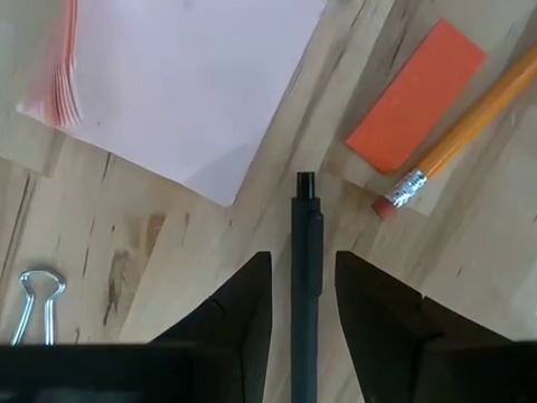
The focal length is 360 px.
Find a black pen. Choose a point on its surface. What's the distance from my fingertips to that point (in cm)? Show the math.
Where the fingertips would meet: at (309, 263), depth ≈ 10.9 cm
Black pen: at (303, 240), depth ≈ 12.9 cm
Ahead = object depth - fingertip depth = 12.9 - 10.9 = 2.0 cm
Right of the fingertips ≈ 0.0 cm
Down from the fingertips ≈ -0.5 cm
Distance = sqrt(ahead^2 + right^2 + down^2) = sqrt(2.0^2 + 0.0^2 + (-0.5)^2) = 2.1 cm
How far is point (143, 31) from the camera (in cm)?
12.0
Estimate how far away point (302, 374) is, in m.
0.137
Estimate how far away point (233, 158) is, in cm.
12.7
